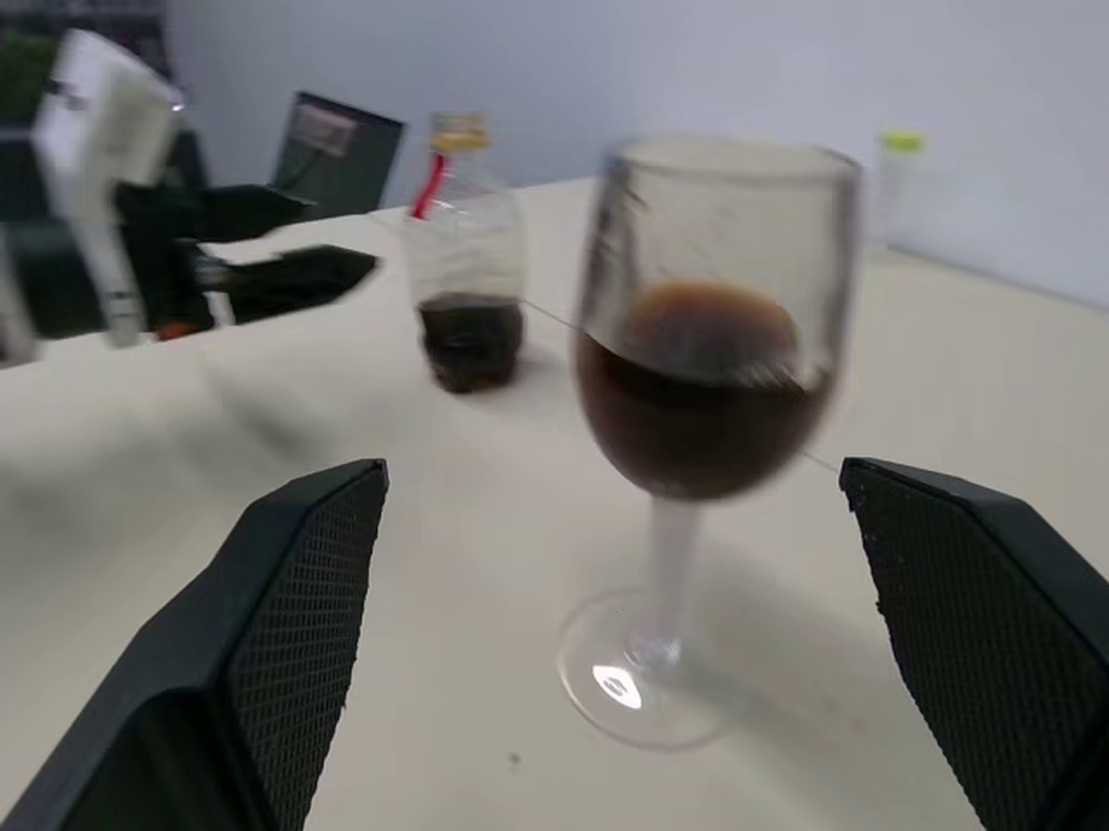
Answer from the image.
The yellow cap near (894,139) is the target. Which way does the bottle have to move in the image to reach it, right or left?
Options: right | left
right
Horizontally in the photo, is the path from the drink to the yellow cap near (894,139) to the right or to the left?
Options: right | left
right
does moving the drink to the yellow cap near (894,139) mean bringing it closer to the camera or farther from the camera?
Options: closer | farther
farther
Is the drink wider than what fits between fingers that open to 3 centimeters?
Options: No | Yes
Yes
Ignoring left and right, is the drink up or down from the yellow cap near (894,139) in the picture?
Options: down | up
down
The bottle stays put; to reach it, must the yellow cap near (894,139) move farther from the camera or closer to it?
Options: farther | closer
closer
